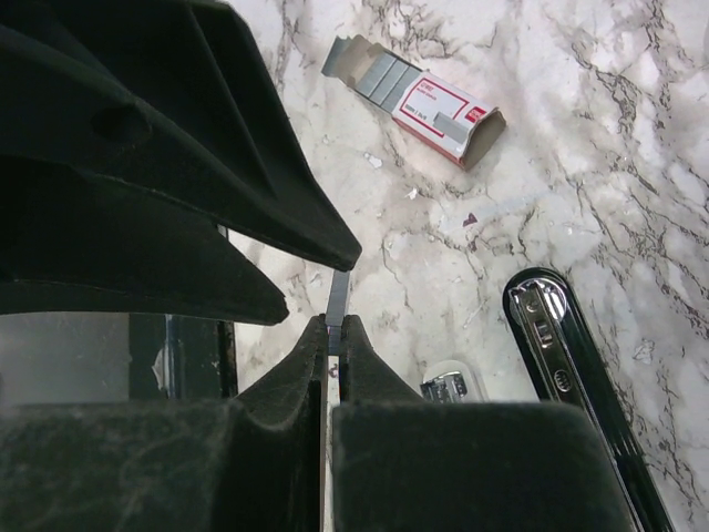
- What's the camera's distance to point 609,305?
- 22 centimeters
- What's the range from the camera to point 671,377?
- 20 centimeters
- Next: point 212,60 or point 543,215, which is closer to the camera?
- Point 212,60
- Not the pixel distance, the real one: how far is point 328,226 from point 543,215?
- 17 centimeters
